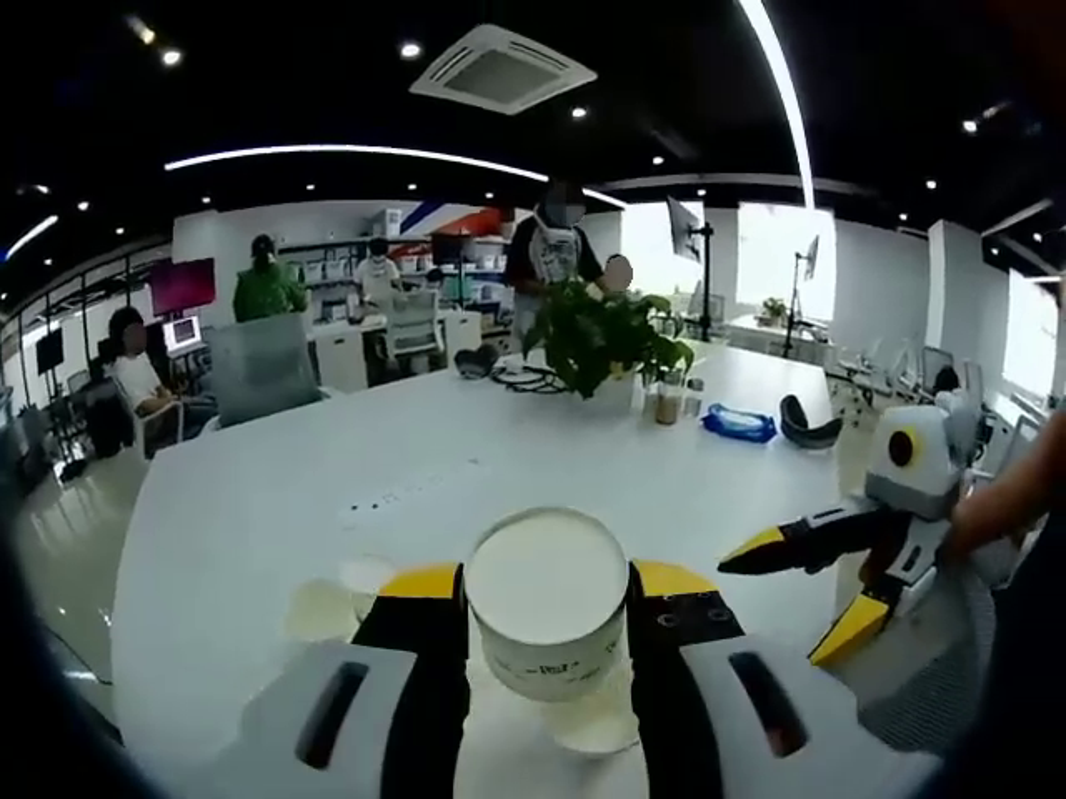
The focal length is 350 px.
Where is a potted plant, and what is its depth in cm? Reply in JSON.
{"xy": [597, 340], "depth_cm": 69.5}
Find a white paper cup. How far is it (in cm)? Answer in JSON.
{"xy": [545, 575], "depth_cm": 9.5}
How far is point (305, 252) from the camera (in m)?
3.699
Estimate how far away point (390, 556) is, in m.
0.376
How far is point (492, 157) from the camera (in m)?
3.751
